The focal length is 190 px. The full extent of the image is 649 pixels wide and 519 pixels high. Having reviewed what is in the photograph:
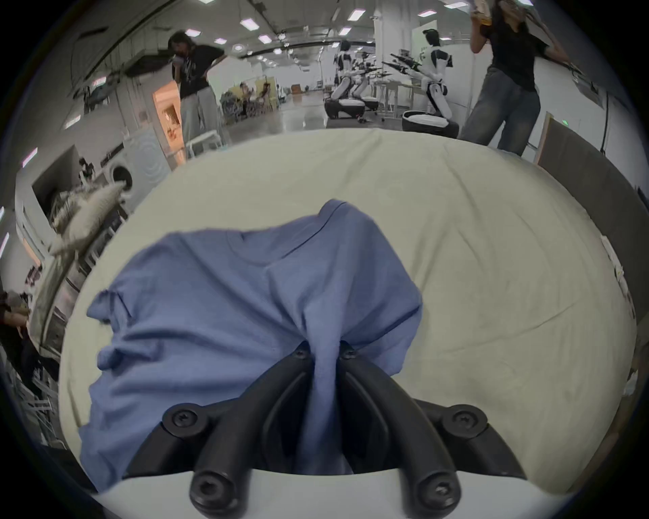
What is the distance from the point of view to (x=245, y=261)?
15.8cm

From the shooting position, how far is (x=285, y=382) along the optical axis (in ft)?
0.227

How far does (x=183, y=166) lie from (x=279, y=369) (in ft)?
3.014

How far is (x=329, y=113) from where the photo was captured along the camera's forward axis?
110.61 inches

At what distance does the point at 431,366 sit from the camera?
128 mm

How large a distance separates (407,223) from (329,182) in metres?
0.162

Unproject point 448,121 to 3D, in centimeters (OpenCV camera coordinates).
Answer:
(149.7, -168.1, 159.1)

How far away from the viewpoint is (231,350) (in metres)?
0.127

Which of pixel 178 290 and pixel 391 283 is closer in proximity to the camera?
pixel 391 283

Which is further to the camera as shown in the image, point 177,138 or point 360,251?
point 177,138

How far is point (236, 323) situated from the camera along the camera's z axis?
0.444ft

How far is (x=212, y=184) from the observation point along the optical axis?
0.400 metres

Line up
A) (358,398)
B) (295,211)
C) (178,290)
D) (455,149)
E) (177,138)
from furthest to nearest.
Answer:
(177,138) → (455,149) → (295,211) → (178,290) → (358,398)

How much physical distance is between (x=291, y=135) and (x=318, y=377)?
73.3cm

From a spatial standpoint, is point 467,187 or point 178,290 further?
point 467,187

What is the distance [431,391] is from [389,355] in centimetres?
5.7

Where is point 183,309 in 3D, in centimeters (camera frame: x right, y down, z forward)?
(-12.9, 4.5, 14.1)

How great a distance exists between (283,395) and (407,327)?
9.9 cm

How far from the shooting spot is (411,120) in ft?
5.678

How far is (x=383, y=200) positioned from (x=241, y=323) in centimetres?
25.3

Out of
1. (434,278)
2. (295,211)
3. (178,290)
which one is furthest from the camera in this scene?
(295,211)

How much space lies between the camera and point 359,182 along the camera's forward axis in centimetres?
31.9

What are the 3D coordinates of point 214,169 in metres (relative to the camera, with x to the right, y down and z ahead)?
(-0.335, -0.275, 0.478)
